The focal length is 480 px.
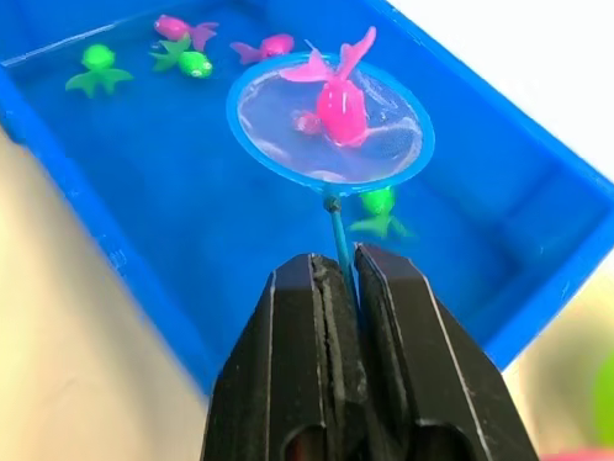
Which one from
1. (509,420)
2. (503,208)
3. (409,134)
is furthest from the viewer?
(503,208)

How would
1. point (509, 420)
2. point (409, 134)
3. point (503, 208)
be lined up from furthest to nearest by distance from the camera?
point (503, 208), point (409, 134), point (509, 420)

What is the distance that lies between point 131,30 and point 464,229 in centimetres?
22.5

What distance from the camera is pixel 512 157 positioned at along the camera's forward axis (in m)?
0.228

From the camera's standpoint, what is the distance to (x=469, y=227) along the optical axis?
254 millimetres

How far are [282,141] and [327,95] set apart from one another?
27 millimetres

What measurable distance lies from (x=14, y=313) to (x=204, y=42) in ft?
0.587

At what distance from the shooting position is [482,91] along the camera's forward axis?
0.225 meters

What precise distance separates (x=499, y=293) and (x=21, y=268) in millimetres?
227

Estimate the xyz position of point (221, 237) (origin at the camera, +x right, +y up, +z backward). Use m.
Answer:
(-0.041, -0.003, -0.230)

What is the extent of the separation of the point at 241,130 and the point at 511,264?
6.22 inches

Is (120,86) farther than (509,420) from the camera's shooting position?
Yes

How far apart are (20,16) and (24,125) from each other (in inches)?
4.03

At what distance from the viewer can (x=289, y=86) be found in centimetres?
18.3

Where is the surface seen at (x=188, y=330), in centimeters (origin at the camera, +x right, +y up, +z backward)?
(-3.8, -3.2, -15.3)

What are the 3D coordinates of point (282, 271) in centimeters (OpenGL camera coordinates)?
(-0.4, -0.7, -8.0)

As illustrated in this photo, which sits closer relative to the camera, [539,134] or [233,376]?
[233,376]

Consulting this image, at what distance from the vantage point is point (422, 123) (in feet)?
0.593

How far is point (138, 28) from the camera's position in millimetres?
284

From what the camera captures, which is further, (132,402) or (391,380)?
(132,402)

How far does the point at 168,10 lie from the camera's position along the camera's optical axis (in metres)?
0.293

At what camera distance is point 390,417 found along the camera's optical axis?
61 millimetres

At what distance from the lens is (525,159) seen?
22.4 centimetres
